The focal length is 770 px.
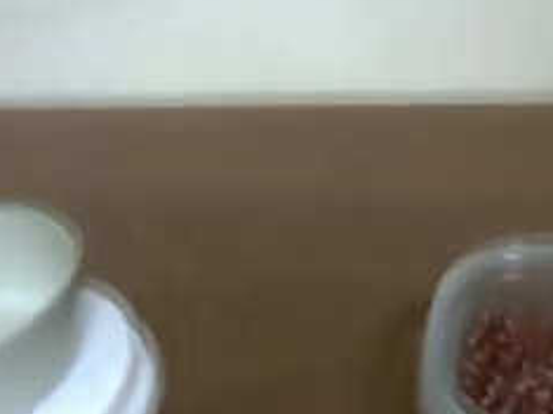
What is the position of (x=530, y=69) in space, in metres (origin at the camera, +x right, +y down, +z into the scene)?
(0.204, -0.111, 0.587)

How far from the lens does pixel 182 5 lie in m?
0.640

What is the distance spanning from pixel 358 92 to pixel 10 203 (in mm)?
278

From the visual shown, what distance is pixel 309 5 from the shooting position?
2.003ft

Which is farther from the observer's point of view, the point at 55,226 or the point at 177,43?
the point at 177,43

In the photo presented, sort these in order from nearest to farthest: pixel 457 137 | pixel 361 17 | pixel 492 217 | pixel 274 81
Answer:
pixel 492 217, pixel 457 137, pixel 361 17, pixel 274 81

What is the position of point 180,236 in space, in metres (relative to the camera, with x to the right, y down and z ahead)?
(-0.058, 0.018, 0.502)

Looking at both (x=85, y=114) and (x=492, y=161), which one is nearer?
(x=492, y=161)

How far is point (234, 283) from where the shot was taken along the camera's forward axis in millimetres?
449

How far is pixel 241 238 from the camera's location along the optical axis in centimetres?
48.9

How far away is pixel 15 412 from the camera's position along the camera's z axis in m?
0.323

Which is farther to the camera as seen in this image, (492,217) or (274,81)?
(274,81)

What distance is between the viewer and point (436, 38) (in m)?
0.596

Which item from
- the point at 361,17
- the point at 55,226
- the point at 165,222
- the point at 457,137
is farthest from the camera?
the point at 361,17

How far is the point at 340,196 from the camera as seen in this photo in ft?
1.683

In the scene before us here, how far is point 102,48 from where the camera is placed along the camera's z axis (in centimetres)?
68.0

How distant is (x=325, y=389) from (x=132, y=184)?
0.260m

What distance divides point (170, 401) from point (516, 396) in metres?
0.174

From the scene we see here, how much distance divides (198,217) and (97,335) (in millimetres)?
159

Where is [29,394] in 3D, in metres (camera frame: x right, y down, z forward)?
(-0.096, 0.074, 0.324)

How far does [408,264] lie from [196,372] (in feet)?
0.436

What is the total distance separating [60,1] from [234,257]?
0.319 metres

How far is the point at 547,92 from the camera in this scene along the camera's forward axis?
1.950ft
